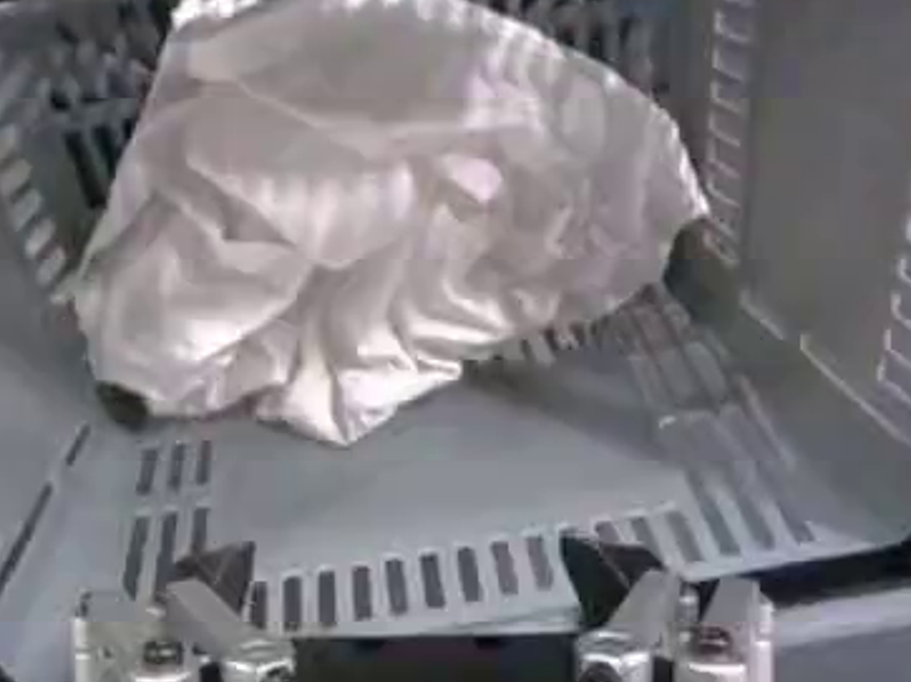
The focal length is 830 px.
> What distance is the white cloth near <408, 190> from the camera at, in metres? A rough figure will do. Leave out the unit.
0.36
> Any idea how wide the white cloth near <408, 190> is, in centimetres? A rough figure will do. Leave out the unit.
26
